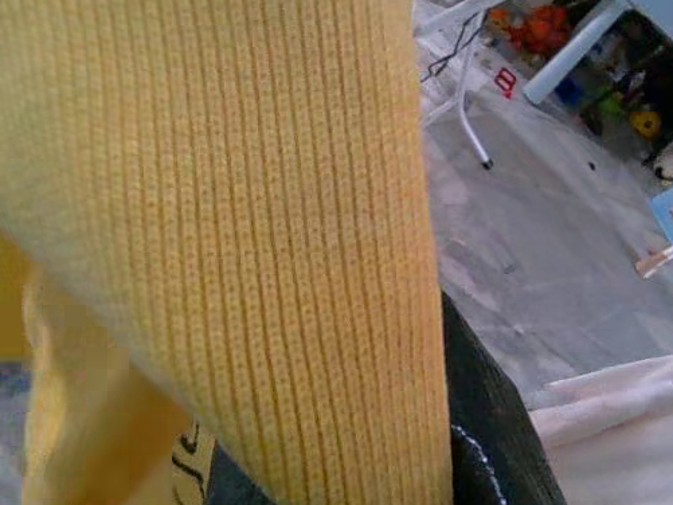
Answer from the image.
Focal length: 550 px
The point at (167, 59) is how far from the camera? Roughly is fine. That's 6 cm.
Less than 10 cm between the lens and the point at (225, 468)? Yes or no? yes
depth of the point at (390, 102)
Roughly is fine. Roughly 6 cm.
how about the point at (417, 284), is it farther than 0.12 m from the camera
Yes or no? no
